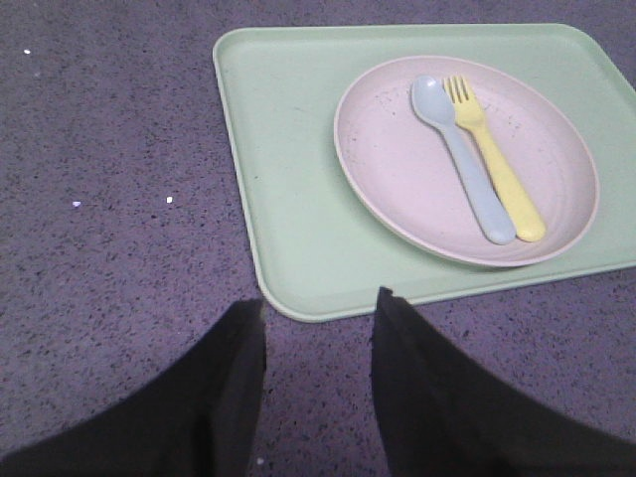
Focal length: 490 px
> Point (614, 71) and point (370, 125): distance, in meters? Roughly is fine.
~0.26 metres
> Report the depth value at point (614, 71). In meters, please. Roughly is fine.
~0.47 metres
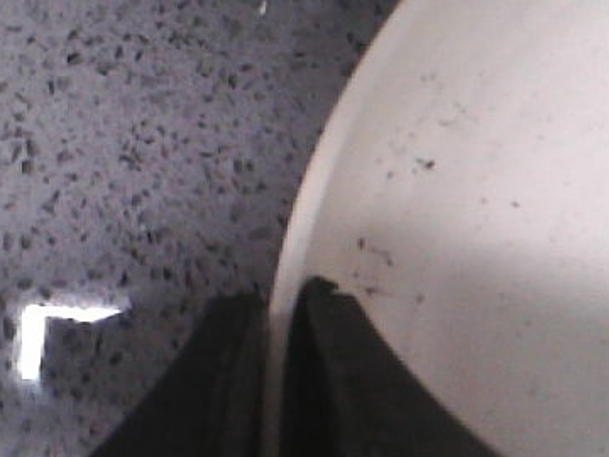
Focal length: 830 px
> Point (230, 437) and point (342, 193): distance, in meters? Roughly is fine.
~0.06 metres
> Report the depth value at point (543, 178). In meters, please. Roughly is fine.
~0.15 metres
